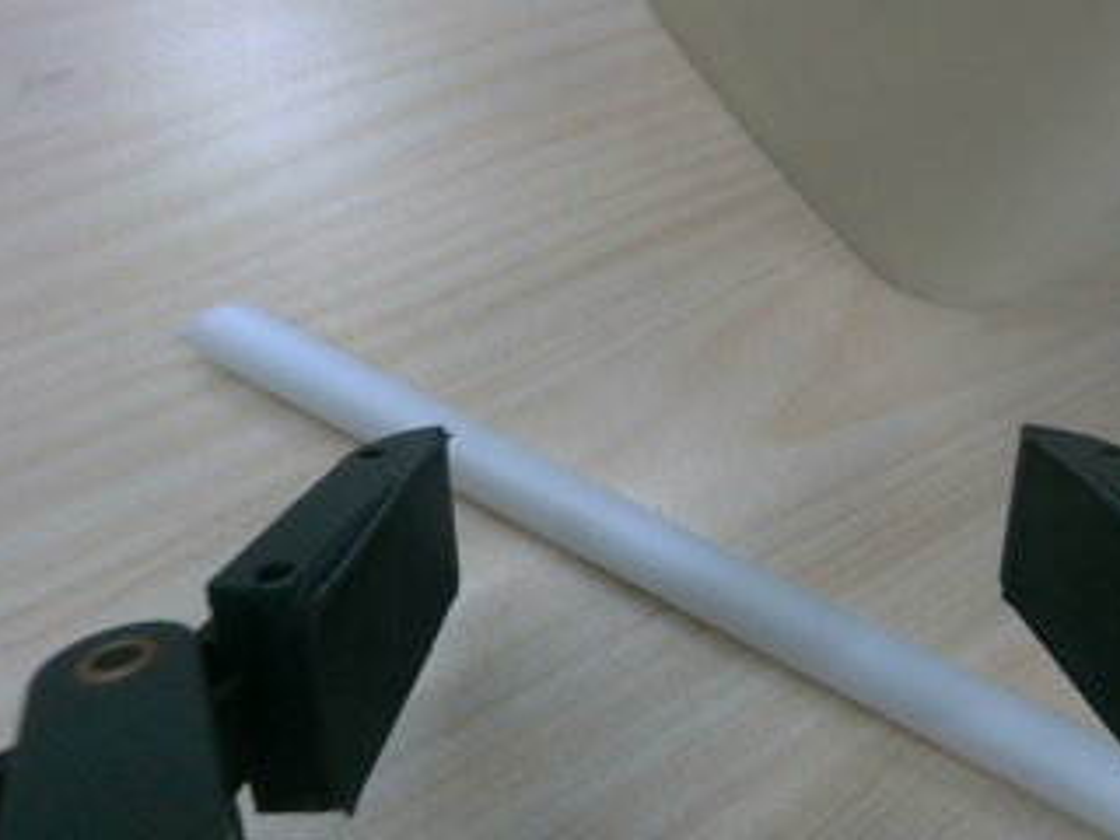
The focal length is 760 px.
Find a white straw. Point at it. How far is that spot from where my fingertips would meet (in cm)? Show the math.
Where the fingertips would meet: pixel (744, 464), depth ≈ 11.2 cm
White straw: pixel (635, 554), depth ≈ 12.7 cm
Forward = object depth − fingertip depth = 12.7 − 11.2 = 1.5 cm
Right of the fingertips ≈ -1.7 cm
Down from the fingertips ≈ 1.6 cm
Distance = √(forward² + right² + down²) = √(1.5² + (-1.7)² + 1.6²) = 2.8 cm
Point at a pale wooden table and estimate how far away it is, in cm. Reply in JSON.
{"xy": [197, 159], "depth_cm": 16.2}
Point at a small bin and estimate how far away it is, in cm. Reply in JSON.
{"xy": [985, 141], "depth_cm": 12.9}
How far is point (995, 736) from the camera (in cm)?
12.1
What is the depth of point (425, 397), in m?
0.136
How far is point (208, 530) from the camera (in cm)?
12.5
